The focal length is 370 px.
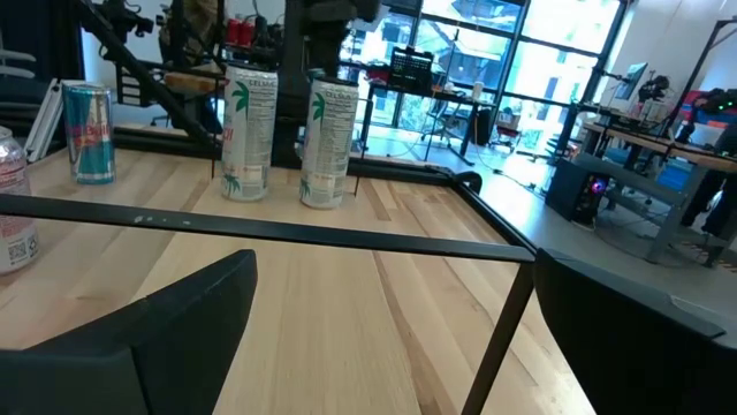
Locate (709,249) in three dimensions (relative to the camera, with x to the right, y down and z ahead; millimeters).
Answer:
(2603, 307, 2811)

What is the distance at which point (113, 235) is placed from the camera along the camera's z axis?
40.4 cm

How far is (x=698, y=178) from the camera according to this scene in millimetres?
2418

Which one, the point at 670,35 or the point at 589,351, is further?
the point at 670,35

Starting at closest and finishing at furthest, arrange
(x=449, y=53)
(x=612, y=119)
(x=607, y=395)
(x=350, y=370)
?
1. (x=607, y=395)
2. (x=350, y=370)
3. (x=612, y=119)
4. (x=449, y=53)

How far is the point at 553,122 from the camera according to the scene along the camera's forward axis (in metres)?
4.218

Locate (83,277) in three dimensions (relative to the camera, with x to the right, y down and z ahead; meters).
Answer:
(-0.262, 0.063, 0.341)

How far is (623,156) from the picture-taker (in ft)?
10.209

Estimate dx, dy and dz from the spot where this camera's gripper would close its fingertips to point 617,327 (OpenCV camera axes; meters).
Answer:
(0.043, 0.007, -0.030)

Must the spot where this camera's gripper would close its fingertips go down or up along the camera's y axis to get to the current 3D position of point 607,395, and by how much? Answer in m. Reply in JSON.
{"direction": "down", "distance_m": 0.023}

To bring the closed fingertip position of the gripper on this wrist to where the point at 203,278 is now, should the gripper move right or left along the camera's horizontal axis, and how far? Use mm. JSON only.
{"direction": "left", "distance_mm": 46}

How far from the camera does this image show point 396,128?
4.135m

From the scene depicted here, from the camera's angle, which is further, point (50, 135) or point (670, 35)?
point (670, 35)

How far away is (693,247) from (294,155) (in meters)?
3.789

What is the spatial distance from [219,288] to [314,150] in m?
0.432

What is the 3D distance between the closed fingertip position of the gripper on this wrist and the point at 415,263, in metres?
0.372

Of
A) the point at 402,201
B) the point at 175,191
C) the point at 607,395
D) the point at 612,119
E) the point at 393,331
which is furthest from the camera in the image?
the point at 612,119

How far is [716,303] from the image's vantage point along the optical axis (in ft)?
7.414

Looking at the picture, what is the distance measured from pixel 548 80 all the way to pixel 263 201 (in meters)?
4.416

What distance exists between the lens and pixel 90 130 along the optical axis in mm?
491

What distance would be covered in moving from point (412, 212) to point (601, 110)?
339.2 centimetres

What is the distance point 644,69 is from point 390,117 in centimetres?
239.5

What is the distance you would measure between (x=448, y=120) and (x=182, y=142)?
365.8cm

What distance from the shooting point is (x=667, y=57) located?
11.728 ft

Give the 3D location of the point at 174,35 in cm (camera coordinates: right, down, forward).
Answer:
(-105.4, -95.0, 202.6)

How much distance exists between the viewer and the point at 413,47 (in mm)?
3764

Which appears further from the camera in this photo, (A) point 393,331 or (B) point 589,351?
(A) point 393,331
